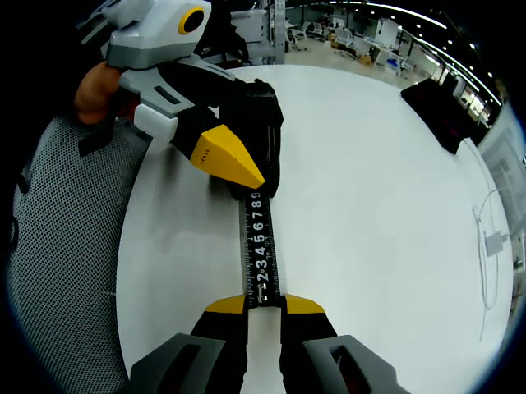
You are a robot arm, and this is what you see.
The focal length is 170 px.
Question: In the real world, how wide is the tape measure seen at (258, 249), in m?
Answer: 0.023m

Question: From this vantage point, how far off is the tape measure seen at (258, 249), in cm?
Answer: 12.0cm

